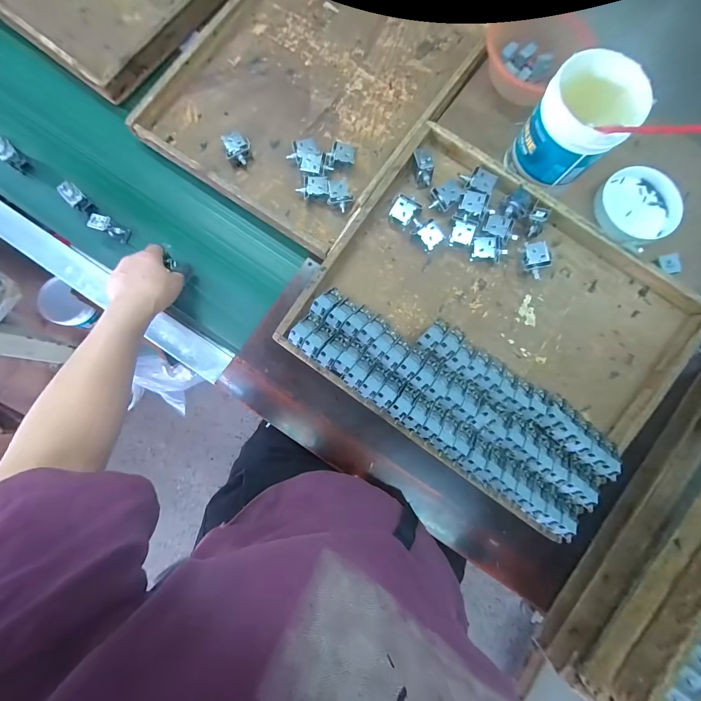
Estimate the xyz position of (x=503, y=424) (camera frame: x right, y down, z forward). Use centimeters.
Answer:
(21.3, 10.4, 45.2)

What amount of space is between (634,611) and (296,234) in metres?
0.643

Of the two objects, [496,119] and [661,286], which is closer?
[661,286]

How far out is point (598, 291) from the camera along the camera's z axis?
0.481m

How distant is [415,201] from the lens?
1.563 feet

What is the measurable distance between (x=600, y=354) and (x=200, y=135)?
2.369ft

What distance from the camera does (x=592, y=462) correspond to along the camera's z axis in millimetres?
428

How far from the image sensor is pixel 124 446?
3.637ft

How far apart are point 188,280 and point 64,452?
30.2 cm

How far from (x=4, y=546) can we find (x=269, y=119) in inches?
24.42

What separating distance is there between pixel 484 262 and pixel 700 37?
2.152 meters

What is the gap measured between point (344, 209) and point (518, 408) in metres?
0.390

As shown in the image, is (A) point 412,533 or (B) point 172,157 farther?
(B) point 172,157

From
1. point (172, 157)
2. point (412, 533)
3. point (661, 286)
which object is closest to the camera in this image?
point (412, 533)

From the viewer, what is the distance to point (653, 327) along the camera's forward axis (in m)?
0.477

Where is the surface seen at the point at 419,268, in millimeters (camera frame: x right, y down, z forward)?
(106, -125, 493)

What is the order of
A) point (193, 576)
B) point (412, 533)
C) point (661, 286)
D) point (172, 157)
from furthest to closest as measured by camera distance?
1. point (172, 157)
2. point (661, 286)
3. point (412, 533)
4. point (193, 576)

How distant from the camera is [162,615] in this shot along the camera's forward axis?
16.4 centimetres

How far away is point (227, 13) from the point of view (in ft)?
1.793

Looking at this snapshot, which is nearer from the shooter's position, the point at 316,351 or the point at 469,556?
the point at 316,351

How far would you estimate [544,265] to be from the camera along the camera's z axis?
1.522ft

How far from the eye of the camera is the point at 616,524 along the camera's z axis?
462mm

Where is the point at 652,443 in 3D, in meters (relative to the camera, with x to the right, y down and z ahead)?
(0.468, 0.145, 0.501)
